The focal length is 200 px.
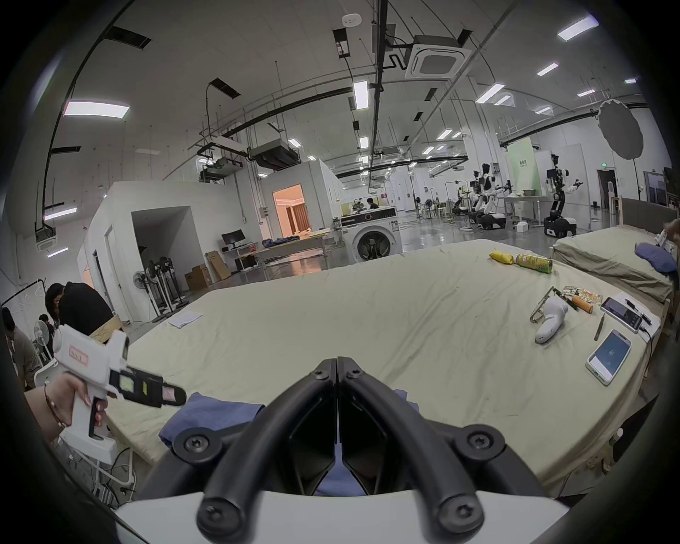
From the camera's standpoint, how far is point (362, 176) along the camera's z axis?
763.2cm

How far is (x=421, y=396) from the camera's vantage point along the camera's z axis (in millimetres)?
275

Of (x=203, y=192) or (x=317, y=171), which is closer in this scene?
(x=203, y=192)

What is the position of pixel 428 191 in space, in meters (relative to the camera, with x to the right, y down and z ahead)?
(3.557, -3.308, 7.273)

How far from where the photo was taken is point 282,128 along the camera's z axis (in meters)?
6.813

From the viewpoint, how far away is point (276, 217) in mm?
7138

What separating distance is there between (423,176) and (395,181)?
3.985 feet

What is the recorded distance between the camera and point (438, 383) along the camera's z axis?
0.288 meters

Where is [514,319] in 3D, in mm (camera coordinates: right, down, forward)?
(416, 112, 354)

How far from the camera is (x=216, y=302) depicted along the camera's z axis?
1024 millimetres

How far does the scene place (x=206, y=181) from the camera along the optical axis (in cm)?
537.9

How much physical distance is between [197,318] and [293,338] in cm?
64.3

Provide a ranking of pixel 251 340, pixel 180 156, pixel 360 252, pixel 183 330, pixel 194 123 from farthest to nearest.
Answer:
pixel 180 156, pixel 194 123, pixel 360 252, pixel 183 330, pixel 251 340

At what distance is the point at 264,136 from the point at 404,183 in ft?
20.387

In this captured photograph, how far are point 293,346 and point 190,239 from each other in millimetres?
6099

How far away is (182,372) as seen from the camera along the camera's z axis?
1.404ft

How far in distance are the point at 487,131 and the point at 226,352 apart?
8458mm

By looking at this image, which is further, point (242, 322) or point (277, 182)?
point (277, 182)

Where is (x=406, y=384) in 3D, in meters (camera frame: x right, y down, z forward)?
(0.116, 0.198, 0.309)

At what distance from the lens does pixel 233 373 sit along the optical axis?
423mm

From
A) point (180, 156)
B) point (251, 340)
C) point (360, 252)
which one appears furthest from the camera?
point (180, 156)

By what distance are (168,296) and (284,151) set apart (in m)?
5.125
